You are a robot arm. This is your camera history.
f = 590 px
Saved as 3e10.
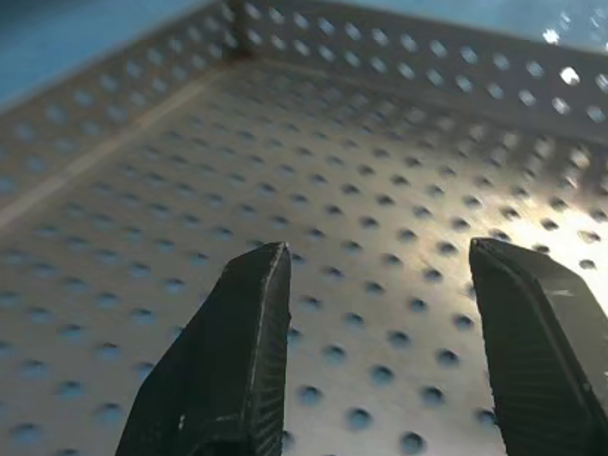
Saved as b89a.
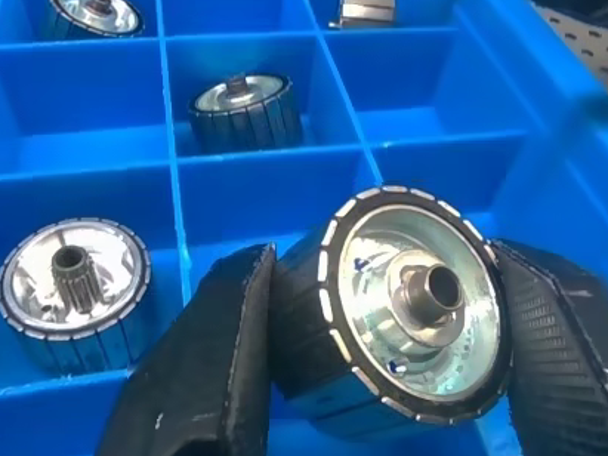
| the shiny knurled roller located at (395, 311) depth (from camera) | 8.8 centimeters |
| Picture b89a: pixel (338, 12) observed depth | 22.7 centimeters |
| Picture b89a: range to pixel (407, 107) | 22.6 centimeters |
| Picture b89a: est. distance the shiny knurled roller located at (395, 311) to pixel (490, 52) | 13.3 centimeters |
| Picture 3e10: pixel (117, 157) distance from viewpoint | 25.1 centimeters |
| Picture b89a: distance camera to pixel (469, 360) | 9.0 centimeters |
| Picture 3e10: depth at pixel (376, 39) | 28.9 centimeters |
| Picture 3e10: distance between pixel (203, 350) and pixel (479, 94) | 23.7 centimeters |
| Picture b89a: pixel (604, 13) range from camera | 12.1 centimeters |
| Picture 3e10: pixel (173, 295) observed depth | 19.1 centimeters |
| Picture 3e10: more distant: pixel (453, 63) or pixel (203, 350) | pixel (453, 63) |
